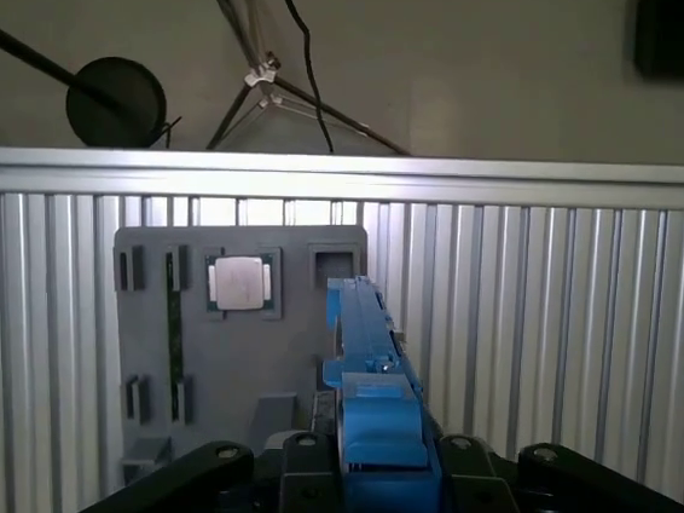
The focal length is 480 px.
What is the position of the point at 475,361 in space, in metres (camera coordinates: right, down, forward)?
(0.114, 0.090, 0.414)

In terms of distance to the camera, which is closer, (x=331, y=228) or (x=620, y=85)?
(x=331, y=228)

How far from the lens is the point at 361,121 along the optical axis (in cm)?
118.4

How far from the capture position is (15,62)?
1129mm

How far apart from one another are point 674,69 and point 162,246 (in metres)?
1.343

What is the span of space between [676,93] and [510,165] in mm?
1144

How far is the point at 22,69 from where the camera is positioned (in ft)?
3.711

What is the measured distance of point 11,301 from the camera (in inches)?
14.98

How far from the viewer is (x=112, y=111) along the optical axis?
1.102 meters

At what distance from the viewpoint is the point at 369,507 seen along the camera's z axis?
0.103m

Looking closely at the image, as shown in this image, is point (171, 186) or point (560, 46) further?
point (560, 46)

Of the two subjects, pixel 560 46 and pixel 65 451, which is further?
pixel 560 46

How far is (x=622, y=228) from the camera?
417 mm

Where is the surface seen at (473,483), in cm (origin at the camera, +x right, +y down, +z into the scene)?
(2.6, 4.4, 9.3)

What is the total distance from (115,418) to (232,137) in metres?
0.842

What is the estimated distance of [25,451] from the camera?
1.270ft

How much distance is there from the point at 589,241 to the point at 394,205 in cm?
17.2

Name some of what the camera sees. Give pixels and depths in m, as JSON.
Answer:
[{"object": "small square silver chip", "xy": [239, 284], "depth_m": 0.376}]
